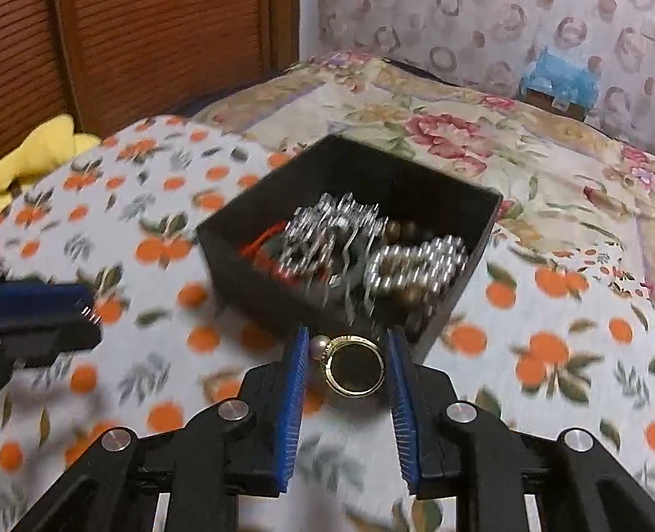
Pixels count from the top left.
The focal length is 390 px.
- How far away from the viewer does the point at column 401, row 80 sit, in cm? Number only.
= 121.7
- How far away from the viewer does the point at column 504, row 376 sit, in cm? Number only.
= 19.4
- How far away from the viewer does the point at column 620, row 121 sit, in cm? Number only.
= 140.1
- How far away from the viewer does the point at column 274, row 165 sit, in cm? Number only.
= 32.9
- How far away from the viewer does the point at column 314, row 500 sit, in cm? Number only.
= 15.4
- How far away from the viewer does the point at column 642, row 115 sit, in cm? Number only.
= 130.5
